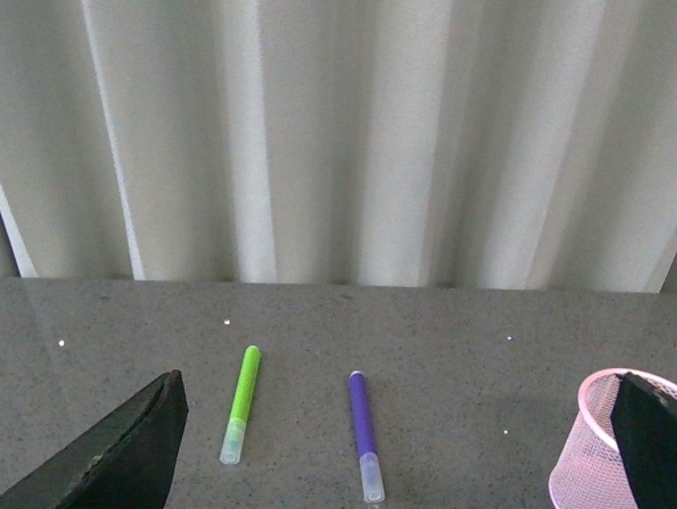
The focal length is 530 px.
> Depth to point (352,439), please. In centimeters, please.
approx. 44 cm
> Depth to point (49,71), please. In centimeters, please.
approx. 56 cm
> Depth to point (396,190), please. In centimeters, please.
approx. 59 cm
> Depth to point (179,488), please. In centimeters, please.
approx. 39 cm
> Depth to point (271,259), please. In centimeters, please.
approx. 63 cm
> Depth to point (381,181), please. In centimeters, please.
approx. 59 cm
